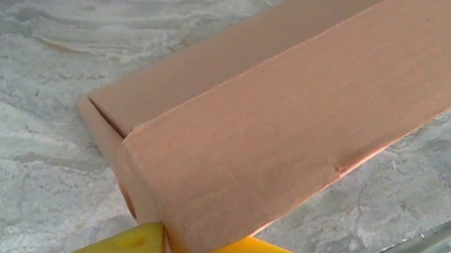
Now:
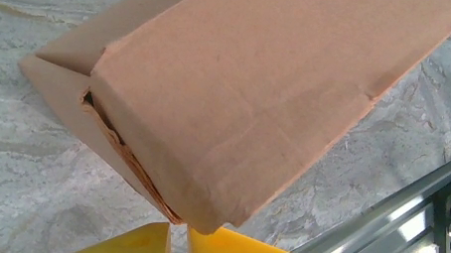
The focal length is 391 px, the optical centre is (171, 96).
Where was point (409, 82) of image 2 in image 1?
out of view
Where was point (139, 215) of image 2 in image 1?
hidden
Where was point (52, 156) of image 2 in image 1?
[97, 170]
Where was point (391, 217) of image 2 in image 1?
out of view
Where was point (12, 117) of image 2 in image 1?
[63, 137]
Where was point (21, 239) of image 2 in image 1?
[72, 242]
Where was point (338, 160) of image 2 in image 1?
[385, 180]
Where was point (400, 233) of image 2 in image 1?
out of view
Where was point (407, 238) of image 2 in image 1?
out of view
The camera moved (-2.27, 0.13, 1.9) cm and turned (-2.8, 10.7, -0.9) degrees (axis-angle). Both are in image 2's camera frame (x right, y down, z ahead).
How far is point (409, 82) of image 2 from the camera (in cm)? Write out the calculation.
Same point in image 1: out of view, so can't triangulate
Depth ≈ 29.6 cm
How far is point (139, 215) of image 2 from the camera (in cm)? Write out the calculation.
Same point in image 1: hidden, so can't triangulate
Depth ≈ 20.1 cm
